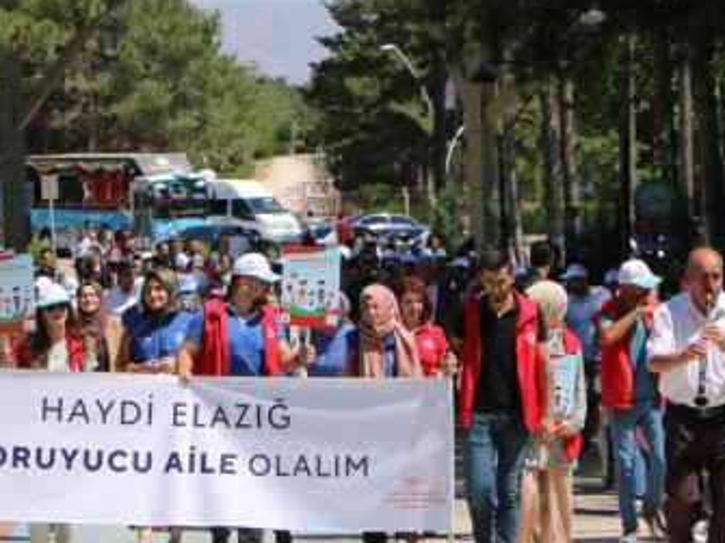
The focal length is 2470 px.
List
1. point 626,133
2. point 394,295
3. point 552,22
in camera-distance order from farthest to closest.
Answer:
point 626,133 → point 552,22 → point 394,295

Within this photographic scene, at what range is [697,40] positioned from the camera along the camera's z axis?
91.1 feet

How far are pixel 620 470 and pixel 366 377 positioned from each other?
6.44 feet

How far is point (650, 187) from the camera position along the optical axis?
36483 mm

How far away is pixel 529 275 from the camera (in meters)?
16.1

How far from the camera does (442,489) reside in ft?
43.7

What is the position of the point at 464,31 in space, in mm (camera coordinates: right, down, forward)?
(1349, -3190, 32864)

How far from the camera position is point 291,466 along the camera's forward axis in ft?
43.7

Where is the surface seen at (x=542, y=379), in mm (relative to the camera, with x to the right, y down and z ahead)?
(945, 569, 13055)

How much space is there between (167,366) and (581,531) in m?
3.58

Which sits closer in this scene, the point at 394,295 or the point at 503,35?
the point at 394,295

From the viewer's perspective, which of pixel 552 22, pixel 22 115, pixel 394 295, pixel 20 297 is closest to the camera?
pixel 394 295

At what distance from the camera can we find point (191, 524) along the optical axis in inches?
524

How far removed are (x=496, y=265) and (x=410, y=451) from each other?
3.91 ft

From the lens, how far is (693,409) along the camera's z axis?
12.3 meters

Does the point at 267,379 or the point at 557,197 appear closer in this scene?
the point at 267,379

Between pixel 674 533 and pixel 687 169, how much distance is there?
27662mm

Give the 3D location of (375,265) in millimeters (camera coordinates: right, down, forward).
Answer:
(137, -69, 26132)

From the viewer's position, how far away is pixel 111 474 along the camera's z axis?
13.3 meters

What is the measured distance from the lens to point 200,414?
1329 centimetres

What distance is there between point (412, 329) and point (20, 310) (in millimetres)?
6215

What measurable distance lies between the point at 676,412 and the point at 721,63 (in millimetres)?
43604
